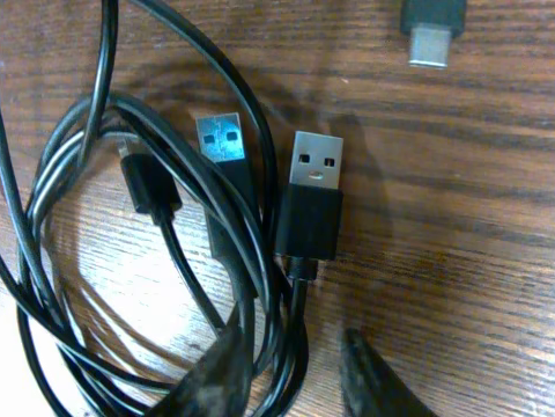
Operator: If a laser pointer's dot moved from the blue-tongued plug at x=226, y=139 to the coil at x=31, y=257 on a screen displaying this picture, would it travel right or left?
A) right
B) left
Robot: B
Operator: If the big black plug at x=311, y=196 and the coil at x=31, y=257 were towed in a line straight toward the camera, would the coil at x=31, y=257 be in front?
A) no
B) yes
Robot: A
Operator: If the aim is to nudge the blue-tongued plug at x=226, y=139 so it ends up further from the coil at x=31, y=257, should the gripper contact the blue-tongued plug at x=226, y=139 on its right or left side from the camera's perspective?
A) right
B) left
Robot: B
